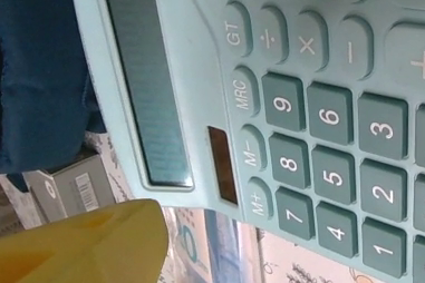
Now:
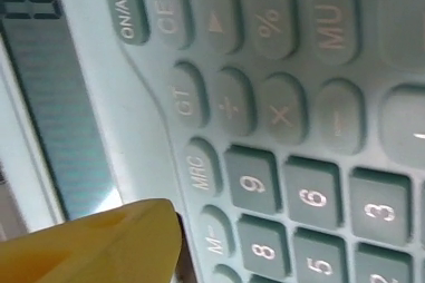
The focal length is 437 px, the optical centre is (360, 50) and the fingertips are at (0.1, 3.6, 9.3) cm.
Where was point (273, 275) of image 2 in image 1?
[296, 186]
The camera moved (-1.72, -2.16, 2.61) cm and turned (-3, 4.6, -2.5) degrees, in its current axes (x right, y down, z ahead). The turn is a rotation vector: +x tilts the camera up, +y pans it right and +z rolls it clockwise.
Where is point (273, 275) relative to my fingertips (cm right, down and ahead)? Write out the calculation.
Match in image 1: (296, 186)
Lens distortion: small
Corrected for the turn = (296, 186) rotated by (3, -4.6, 2.5) degrees = (255, 160)
Shift in y = 160 − 275 = -115 px
Pixels from centre = 160 − 50 = 110 px
Depth = (focal length × move down − pixels from centre × move ahead) ÷ shift = (437 × (-2.16) − 110 × 2.61) ÷ (-115) = (-943.92 − 287.1) ÷ (-115) = -1231.02 ÷ (-115) = 10.7 cm
Right of the camera = (x − centre x) × depth ÷ focal length = (273 − 360) × 10.7 ÷ 437 = -2.1 cm
Down from the camera = (y − centre y) × depth ÷ focal length = (275 − 50) × 10.7 ÷ 437 = 5.5 cm
From the fingertips = (right, down, depth) − fingertips = (-2.1, 5.5, 10.7) − (0.1, 3.6, 9.3) = (-2.2, 1.9, 1.4) cm
Between the fingers? no
